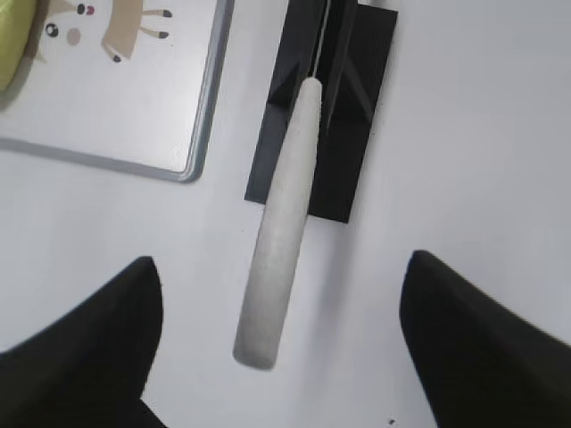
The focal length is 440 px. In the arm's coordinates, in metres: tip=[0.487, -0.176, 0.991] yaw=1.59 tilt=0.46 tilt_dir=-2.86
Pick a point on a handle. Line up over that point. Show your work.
Handle: at (281, 242)
Going straight down, the gripper lands at: (299, 259)
Error right in the picture ≈ -0.007 m
Error up in the picture ≈ 0.007 m
Picture right, in the arm's axes = (cos(yaw), sin(yaw)) = (cos(1.59), sin(1.59)) = (-0.019, 1.000)
Picture up, in the arm's axes = (-sin(yaw), cos(yaw)) = (-1.000, -0.019)
Move = error right × picture right + error up × picture up = -0.007 × (-0.019, 1.000) + 0.007 × (-1.000, -0.019) = (-0.007, -0.007) m
Goal = tip + move = (0.487, -0.176) + (-0.007, -0.007) = (0.480, -0.183) m
Distance to move = √((-0.007)² + (-0.007)²) = 0.010 m
Lined up before the move (within 0.02 m)? 0.010 < 0.02, so yes
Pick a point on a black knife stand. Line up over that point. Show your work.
Black knife stand: at (325, 116)
Going straight down, the gripper lands at: (299, 259)
Error right in the picture ≈ 0.012 m
Error up in the picture ≈ 0.064 m
Picture right, in the arm's axes = (cos(yaw), sin(yaw)) = (cos(1.59), sin(1.59)) = (-0.019, 1.000)
Picture up, in the arm's axes = (-sin(yaw), cos(yaw)) = (-1.000, -0.019)
Move = error right × picture right + error up × picture up = 0.012 × (-0.019, 1.000) + 0.064 × (-1.000, -0.019) = (-0.064, 0.011) m
Goal = tip + move = (0.487, -0.176) + (-0.064, 0.011) = (0.423, -0.165) m
Distance to move = √((-0.064)² + 0.011²) = 0.065 m
Lined up before the move (within 0.02 m)? 0.065 ≥ 0.02, so no
